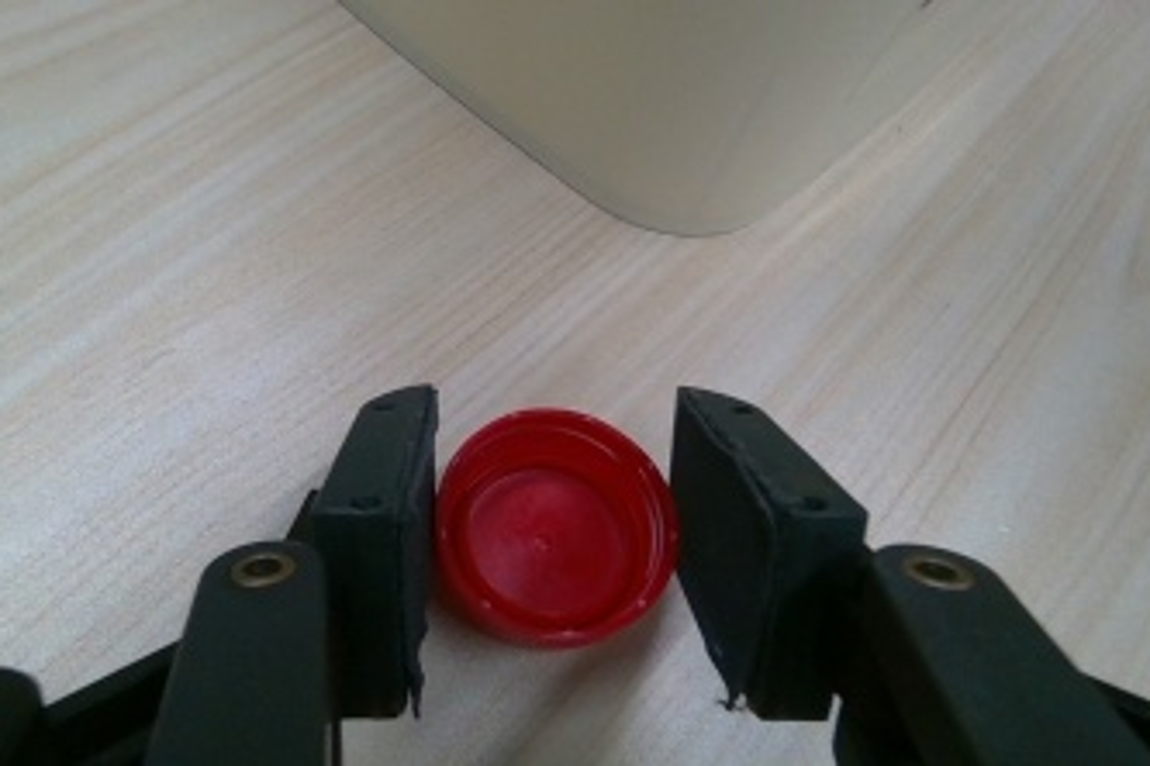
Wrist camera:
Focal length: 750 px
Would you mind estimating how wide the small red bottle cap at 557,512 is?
Roughly 2.8 centimetres.
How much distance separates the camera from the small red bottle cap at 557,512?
Roughly 9.1 centimetres.
